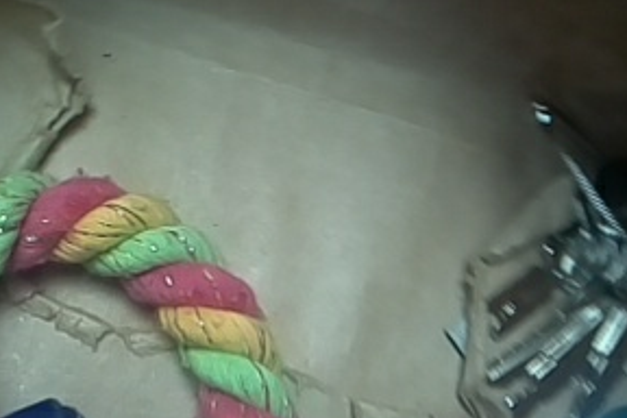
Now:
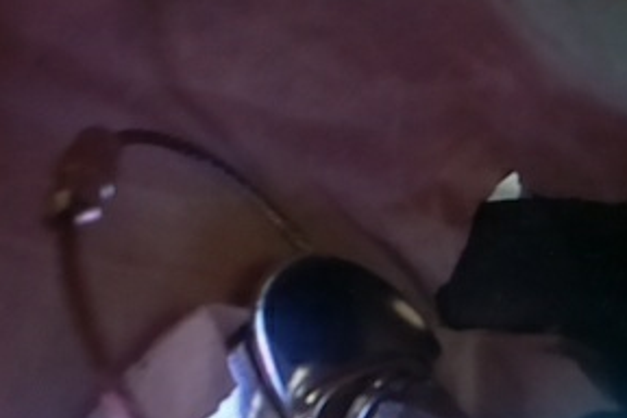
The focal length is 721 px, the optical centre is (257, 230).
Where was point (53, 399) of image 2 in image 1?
[488, 217]
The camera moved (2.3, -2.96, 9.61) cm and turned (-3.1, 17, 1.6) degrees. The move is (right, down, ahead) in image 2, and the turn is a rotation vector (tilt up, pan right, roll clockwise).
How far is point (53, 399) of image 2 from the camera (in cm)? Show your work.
Same point in image 1: (488, 217)
Lens distortion: small
Without the rotation = (488, 217) rotated by (3.1, -17, -1.6) degrees = (266, 176)
Disparity in y = 176 - 399 = -223 px
Pixels from centre = 176 - 230 = -54 px
Depth = (focal length * move down - pixels from centre * move ahead) / disparity = (721 * (-2.96) - (-54) * 9.61) / (-223) = (-2134.16 - (-518.94)) / (-223) = -1615.22 / (-223) = 7.2 cm
